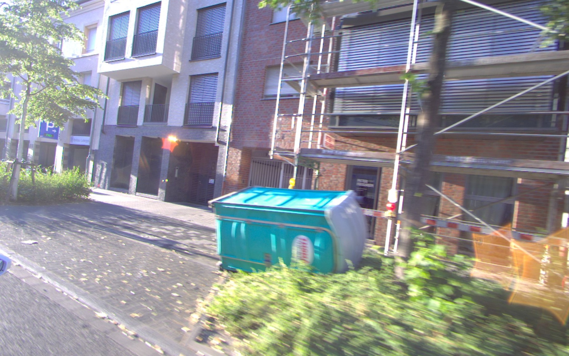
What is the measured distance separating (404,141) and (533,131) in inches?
114

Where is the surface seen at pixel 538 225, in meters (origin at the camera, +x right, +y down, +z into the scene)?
(6.00, 0.90, 6.95)

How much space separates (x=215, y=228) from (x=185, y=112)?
22.5ft

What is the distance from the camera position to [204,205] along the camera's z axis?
13974 millimetres

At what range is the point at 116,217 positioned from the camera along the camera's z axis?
8360 millimetres

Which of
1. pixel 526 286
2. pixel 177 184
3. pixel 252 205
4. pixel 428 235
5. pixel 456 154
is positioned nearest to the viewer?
pixel 428 235

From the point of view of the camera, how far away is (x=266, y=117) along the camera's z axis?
10.9 m

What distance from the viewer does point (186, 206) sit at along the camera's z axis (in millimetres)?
13064

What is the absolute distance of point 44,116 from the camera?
8.29 meters

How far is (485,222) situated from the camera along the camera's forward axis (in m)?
7.90

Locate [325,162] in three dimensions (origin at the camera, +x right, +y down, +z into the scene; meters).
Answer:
(1.22, -0.69, 8.94)

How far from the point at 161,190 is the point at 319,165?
26.6 feet

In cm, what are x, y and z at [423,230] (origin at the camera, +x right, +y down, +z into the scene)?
(157, 48, 333)

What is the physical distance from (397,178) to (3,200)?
38.6 feet

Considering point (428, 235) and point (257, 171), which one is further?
point (257, 171)

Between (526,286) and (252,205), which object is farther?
(526,286)

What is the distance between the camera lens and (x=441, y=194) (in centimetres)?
794

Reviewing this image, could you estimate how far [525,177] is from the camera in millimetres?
6650

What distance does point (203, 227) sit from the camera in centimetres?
840

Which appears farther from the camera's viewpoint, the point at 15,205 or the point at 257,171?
the point at 257,171

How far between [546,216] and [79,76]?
1313 cm

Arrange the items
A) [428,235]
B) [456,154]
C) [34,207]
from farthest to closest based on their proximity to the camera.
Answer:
[34,207], [456,154], [428,235]

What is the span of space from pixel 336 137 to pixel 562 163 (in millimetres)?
5531
